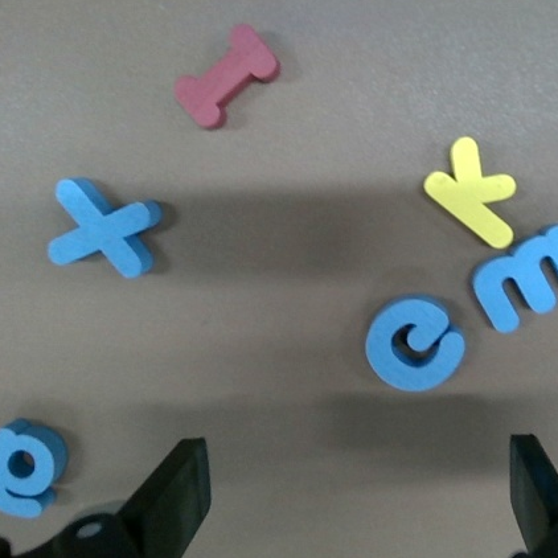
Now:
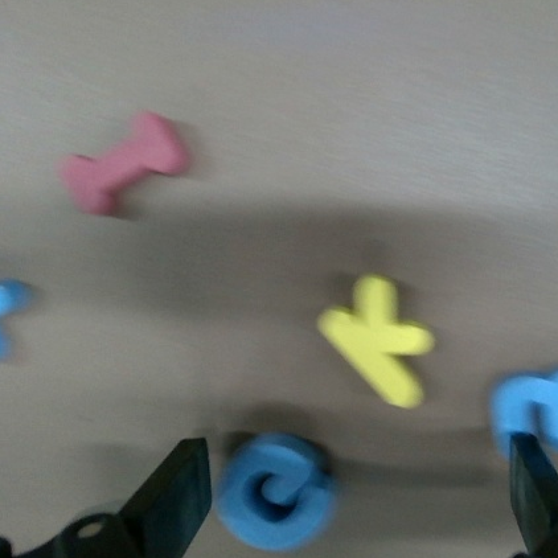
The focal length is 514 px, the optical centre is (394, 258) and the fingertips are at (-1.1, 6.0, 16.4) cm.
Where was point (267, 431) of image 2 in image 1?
[396, 295]
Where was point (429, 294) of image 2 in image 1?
[504, 150]
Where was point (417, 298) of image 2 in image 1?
[495, 155]
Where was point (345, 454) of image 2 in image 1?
[464, 303]
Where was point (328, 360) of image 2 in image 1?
[433, 221]
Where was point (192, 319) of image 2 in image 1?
[308, 206]
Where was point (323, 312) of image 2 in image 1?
[428, 177]
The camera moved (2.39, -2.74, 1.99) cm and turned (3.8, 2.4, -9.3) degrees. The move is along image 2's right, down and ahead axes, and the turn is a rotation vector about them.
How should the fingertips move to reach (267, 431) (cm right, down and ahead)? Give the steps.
Same point in image 1: (396, 295)
Lens distortion: small
Corrected for the turn = (396, 295) rotated by (-3.8, -2.4, 9.3) degrees = (366, 327)
Shift in y = 327 - 431 = -104 px
Pixels from centre = 327 - 258 = 69 px
Depth = (focal length * move down - pixels from centre * move ahead) / shift = (514 * (-2.74) - 69 * 1.99) / (-104) = (-1408.36 - 137.31) / (-104) = -1545.67 / (-104) = 14.9 cm
Right of the camera = (x - centre x) * depth / focal length = (267 - 394) * 14.9 / 514 = -3.7 cm
Down from the camera = (y - centre y) * depth / focal length = (431 - 258) * 14.9 / 514 = 5.0 cm
From the fingertips = (right, down, depth) - fingertips = (-3.7, 5.0, 14.9) - (-1.1, 6.0, 16.4) = (-2.6, -1.0, -1.5) cm
Between the fingers? maybe
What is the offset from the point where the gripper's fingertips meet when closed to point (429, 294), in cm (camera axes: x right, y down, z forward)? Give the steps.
Same point in image 1: (504, 150)
Lens distortion: small
Corrected for the turn = (504, 150) rotated by (-3.8, -2.4, 9.3) degrees = (494, 203)
Shift in y = 203 - 294 = -91 px
Pixels from centre = 203 - 258 = -55 px
Depth = (focal length * move down - pixels from centre * move ahead) / shift = (514 * (-2.74) - (-55) * 1.99) / (-91) = (-1408.36 - (-109.45)) / (-91) = -1298.91 / (-91) = 14.3 cm
Right of the camera = (x - centre x) * depth / focal length = (429 - 394) * 14.3 / 514 = 1.0 cm
Down from the camera = (y - centre y) * depth / focal length = (294 - 258) * 14.3 / 514 = 1.0 cm
From the fingertips = (right, down, depth) - fingertips = (1.0, 1.0, 14.3) - (-1.1, 6.0, 16.4) = (2.1, -5.0, -2.1) cm
Between the fingers? no
